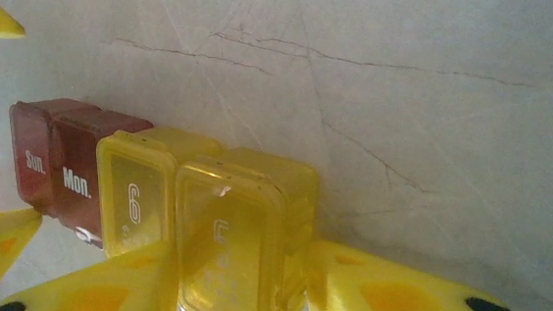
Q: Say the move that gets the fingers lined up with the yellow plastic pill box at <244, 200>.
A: Shift it 0.0 inches right and 0.8 inches up.
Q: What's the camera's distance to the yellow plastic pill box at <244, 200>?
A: The depth is 3.2 inches.
